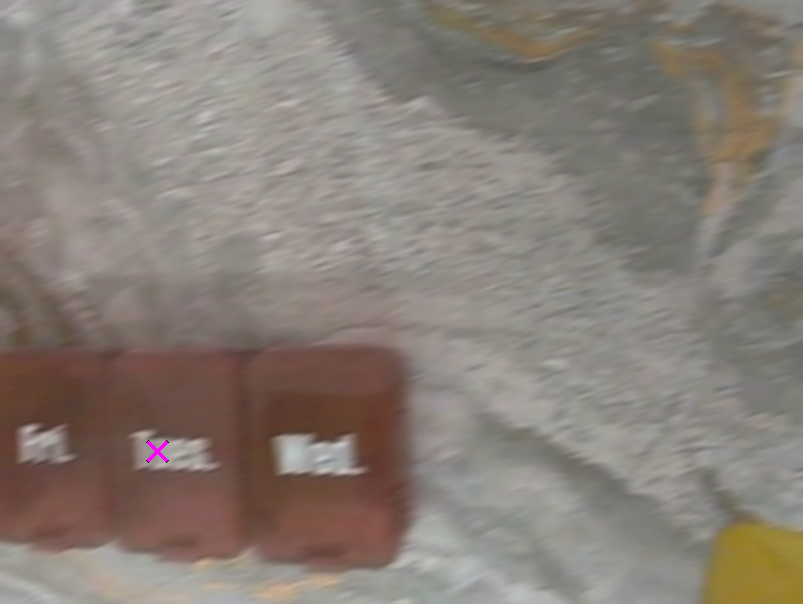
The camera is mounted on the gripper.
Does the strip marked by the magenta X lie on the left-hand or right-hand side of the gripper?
Left

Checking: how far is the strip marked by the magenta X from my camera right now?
6.2 inches

